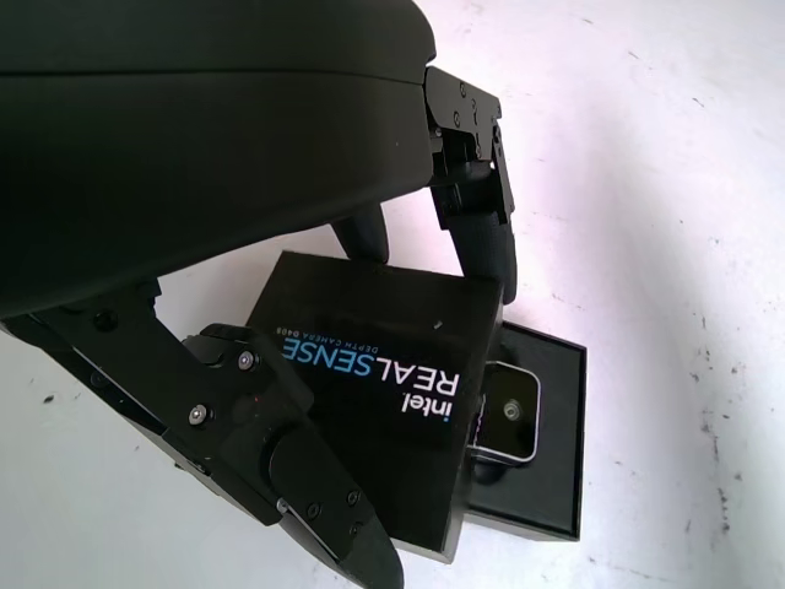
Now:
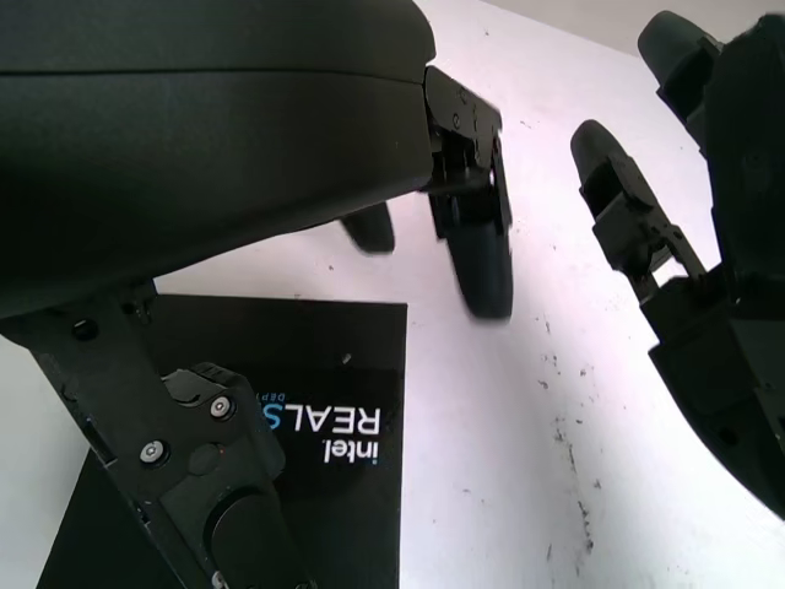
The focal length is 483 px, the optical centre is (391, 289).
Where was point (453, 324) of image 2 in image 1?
[614, 311]
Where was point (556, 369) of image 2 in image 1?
[708, 364]
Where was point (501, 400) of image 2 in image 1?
[653, 387]
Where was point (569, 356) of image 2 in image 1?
[722, 353]
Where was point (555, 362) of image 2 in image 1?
[707, 357]
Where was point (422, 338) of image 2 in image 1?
[587, 321]
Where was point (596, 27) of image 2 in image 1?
out of view
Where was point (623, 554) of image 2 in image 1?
[758, 541]
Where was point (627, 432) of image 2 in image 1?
[773, 432]
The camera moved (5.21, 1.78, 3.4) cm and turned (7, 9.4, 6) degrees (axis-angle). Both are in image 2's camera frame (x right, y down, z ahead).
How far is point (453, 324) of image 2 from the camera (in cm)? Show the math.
Same point in image 1: (614, 311)
Lens distortion: small
Without the rotation = (614, 311) rotated by (-7, -9.4, -6) degrees = (530, 349)
Parallax in x = 530 − 453 = 77 px
Pixels from centre = 530 − 391 = 139 px
Depth = (focal length × move right − pixels from centre × move ahead) / parallax = (483 × 5.21 − 139 × 3.4) / 77 = (2516.43 − 472.6) / 77 = 2043.83 / 77 = 26.5 cm
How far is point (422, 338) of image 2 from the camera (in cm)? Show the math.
Same point in image 1: (587, 321)
Lens distortion: small
Without the rotation = (587, 321) rotated by (-7, -9.4, -6) degrees = (507, 362)
Parallax in x = 507 − 422 = 85 px
Pixels from centre = 507 − 391 = 116 px
Depth = (focal length × move right − pixels from centre × move ahead) / parallax = (483 × 5.21 − 116 × 3.4) / 85 = (2516.43 − 394.4) / 85 = 2122.03 / 85 = 25.0 cm
